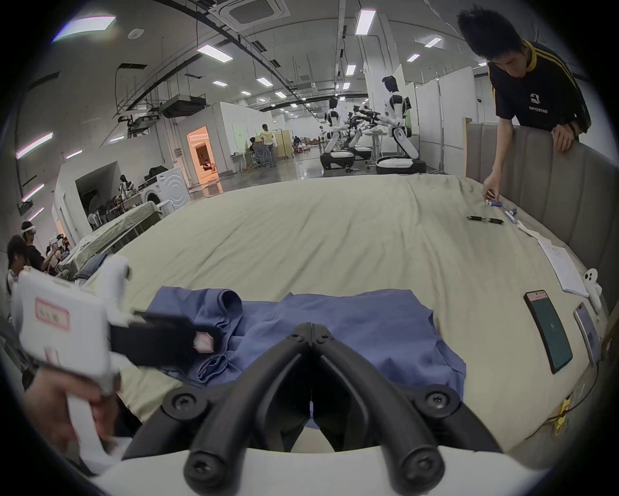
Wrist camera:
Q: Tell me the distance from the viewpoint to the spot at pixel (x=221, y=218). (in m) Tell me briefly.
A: Close to 0.67 m.
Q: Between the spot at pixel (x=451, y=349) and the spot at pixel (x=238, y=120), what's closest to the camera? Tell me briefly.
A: The spot at pixel (x=451, y=349) is closer.
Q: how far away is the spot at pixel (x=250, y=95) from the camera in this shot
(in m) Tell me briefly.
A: It's 5.93 m away.
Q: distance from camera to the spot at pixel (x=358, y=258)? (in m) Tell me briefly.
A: Roughly 0.34 m from the viewpoint.
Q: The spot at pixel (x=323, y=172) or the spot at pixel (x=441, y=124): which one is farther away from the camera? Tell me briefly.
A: The more distant is the spot at pixel (x=323, y=172).
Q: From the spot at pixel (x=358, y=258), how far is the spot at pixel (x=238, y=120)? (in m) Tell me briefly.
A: It comes to 8.68 m.
